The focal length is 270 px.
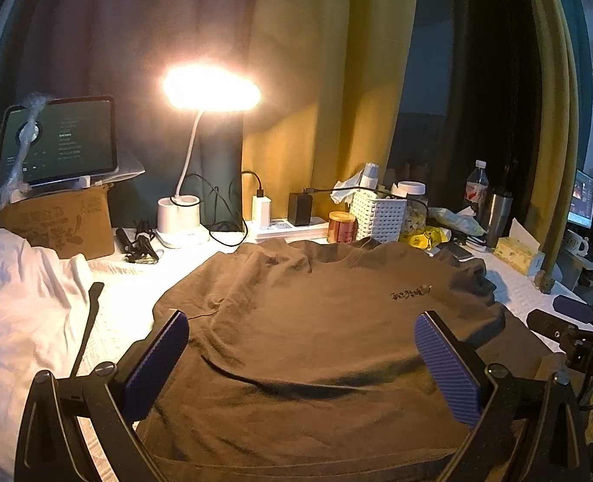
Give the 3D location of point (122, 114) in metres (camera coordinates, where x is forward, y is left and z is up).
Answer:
(0.378, 0.332, 0.236)

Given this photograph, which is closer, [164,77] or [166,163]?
[164,77]

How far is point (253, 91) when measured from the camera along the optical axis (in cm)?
39.7

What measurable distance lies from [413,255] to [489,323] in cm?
20.3

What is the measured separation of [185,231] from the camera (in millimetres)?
509

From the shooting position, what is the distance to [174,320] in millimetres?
96

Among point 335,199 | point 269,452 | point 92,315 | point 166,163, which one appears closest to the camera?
point 269,452

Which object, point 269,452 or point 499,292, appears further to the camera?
point 499,292

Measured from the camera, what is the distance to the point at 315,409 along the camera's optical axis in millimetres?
218

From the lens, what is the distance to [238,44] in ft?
1.304

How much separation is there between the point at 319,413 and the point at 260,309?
16.6 cm

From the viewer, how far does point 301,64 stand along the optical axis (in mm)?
435

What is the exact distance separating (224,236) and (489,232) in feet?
2.201

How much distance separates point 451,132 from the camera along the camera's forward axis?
91.3 cm

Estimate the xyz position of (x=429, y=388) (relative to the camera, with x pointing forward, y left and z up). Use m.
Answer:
(0.233, -0.147, -0.165)

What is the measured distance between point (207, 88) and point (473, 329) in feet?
1.776

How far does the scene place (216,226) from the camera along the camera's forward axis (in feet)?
1.876

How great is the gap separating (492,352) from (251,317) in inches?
13.23

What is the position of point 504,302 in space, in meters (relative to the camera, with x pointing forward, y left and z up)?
(0.366, -0.382, -0.115)

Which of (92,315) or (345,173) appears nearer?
(92,315)

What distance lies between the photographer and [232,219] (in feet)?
1.906

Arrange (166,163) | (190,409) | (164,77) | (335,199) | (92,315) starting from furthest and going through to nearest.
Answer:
(335,199) > (166,163) > (164,77) > (92,315) > (190,409)

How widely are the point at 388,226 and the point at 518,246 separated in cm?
35.3
